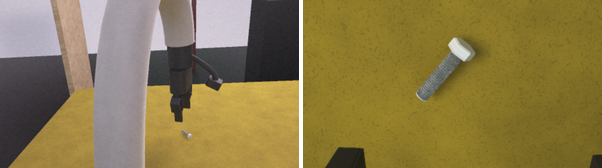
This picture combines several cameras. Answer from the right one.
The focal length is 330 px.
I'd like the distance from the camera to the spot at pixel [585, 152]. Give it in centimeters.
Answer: 20.6cm
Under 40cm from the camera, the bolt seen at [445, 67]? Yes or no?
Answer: Yes
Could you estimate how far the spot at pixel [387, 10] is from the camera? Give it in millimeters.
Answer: 172mm
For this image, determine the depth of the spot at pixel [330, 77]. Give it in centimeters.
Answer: 19.0cm
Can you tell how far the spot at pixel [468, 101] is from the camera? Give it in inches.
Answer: 7.6in
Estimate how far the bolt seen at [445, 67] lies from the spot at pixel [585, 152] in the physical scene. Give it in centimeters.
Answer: 10.4cm
